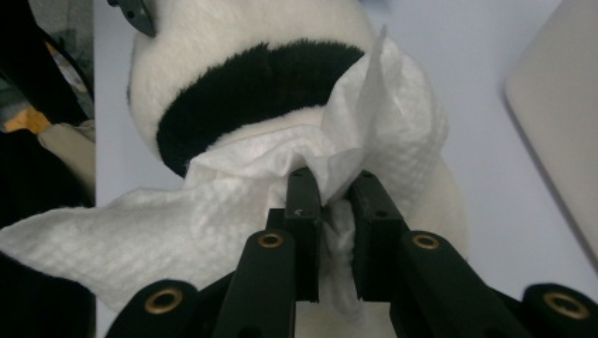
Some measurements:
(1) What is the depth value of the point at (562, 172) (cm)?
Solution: 20.7 centimeters.
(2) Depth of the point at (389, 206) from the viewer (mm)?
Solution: 78 millimeters.
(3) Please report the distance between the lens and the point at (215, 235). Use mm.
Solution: 100 millimeters.
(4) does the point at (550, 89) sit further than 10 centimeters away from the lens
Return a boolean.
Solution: True
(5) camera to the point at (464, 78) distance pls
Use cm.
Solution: 26.8 centimeters.
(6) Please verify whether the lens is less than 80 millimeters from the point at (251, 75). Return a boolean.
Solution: False
